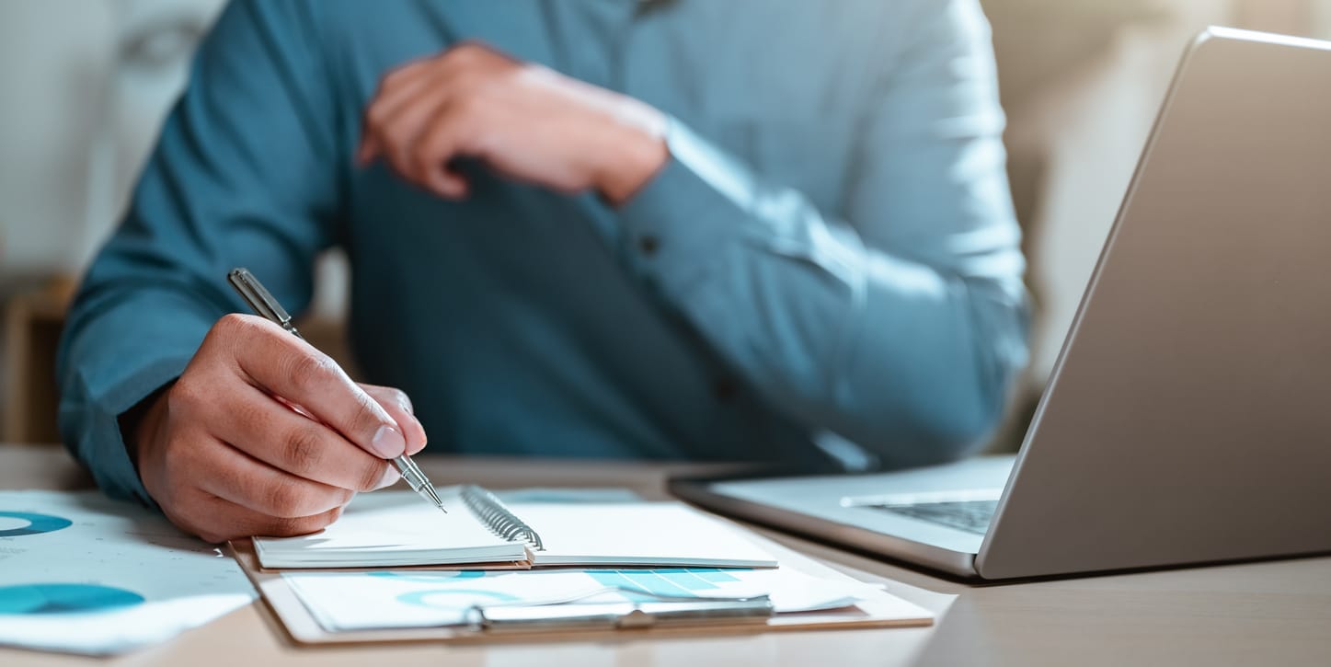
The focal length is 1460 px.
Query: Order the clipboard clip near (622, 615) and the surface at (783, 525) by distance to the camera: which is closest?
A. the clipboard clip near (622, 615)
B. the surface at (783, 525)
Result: A. the clipboard clip near (622, 615)
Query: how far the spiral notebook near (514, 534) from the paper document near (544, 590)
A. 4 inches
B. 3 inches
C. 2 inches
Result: B. 3 inches
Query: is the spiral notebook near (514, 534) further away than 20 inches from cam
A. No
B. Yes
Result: B. Yes
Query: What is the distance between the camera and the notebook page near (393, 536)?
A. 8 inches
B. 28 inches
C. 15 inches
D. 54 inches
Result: B. 28 inches
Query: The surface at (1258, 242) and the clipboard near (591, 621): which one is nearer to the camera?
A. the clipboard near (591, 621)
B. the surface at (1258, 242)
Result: A. the clipboard near (591, 621)
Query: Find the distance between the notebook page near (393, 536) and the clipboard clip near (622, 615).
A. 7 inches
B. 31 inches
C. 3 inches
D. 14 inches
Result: A. 7 inches
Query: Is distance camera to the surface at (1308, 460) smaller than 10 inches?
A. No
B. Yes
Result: A. No
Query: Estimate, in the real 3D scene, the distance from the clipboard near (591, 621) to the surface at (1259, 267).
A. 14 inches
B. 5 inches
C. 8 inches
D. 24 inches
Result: A. 14 inches
